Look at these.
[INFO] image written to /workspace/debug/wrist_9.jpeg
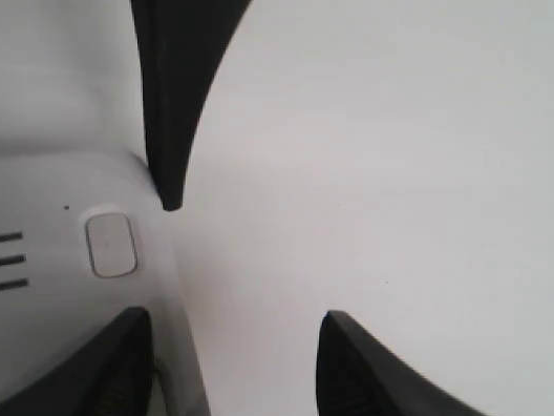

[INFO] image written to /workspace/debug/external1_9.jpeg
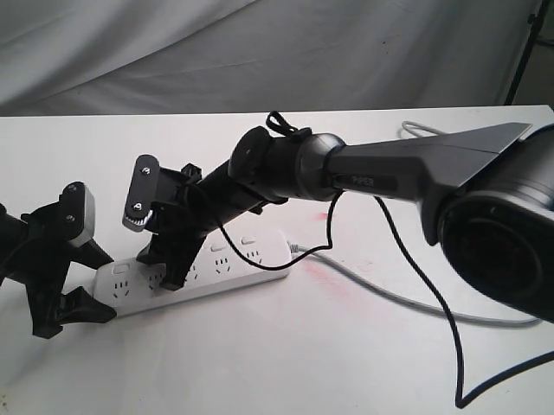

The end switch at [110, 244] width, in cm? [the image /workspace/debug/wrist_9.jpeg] 1.1
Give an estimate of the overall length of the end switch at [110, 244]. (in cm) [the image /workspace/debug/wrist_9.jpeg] 1.7
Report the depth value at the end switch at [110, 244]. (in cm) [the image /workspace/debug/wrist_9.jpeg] 12.9
